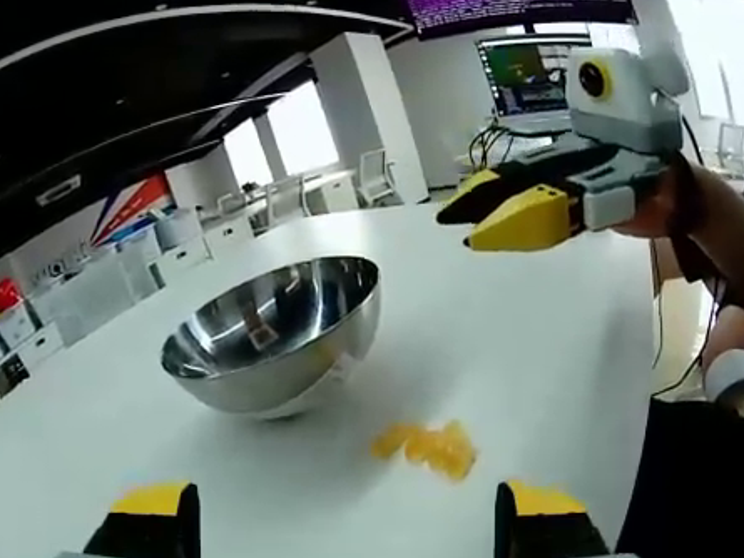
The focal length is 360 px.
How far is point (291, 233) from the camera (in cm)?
111.0
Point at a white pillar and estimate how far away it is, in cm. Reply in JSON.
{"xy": [361, 99], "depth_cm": 351.8}
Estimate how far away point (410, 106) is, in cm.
404.9
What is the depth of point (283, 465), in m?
0.246
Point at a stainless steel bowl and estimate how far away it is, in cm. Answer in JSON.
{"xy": [261, 366], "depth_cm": 20.8}
